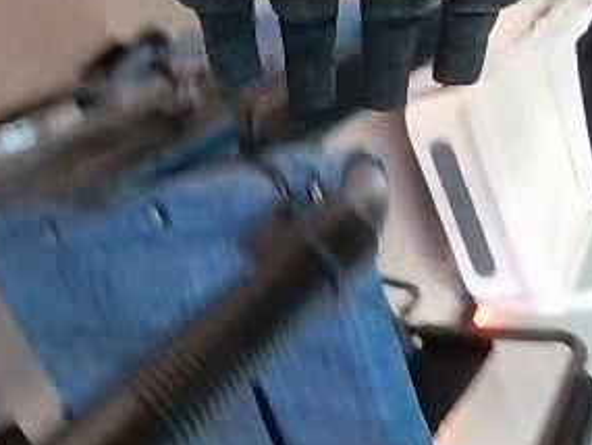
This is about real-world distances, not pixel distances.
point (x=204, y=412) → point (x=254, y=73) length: 0.094 meters
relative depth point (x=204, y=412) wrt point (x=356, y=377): -0.110 meters
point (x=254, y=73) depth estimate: 0.146 meters
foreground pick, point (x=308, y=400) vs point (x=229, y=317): point (x=229, y=317)
